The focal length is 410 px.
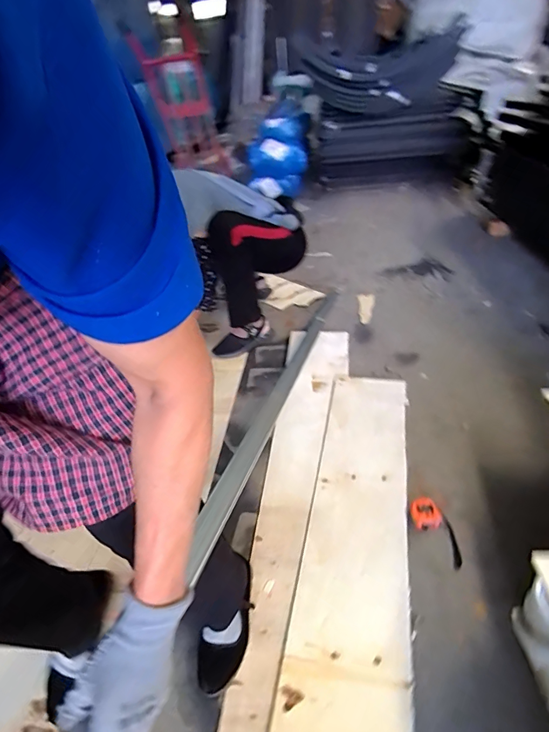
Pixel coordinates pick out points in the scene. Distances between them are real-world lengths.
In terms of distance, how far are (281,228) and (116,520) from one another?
1300 mm

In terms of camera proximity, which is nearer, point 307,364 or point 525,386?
point 525,386

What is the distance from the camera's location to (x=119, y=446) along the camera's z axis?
1.519 feet

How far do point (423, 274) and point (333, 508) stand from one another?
143.9 centimetres

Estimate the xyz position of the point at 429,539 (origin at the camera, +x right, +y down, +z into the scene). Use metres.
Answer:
(0.349, 0.391, 0.932)

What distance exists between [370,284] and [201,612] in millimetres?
1628

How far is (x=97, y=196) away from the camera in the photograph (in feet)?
0.567

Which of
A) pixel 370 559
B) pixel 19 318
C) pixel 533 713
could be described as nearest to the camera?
pixel 19 318

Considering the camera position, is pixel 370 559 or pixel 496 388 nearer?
pixel 370 559

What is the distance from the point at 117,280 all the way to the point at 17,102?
99 millimetres

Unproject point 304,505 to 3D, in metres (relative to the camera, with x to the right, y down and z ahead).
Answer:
(0.076, 0.346, 1.029)

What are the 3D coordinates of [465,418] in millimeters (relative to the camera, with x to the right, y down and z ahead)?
(550, 150, 1195)

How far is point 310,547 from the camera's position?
93.2cm

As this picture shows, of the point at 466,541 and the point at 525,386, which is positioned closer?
the point at 466,541

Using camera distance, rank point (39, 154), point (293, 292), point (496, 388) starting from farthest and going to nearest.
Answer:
point (293, 292) → point (496, 388) → point (39, 154)

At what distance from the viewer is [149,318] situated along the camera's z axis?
0.243 m

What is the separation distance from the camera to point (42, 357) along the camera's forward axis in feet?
1.406

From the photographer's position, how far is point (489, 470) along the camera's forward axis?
1.067 m

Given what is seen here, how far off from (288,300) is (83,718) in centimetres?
173.8

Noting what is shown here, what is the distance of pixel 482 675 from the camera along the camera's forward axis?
0.710 m

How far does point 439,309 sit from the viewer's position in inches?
70.98

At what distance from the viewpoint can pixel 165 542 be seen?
36.4cm

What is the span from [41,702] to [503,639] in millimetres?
840
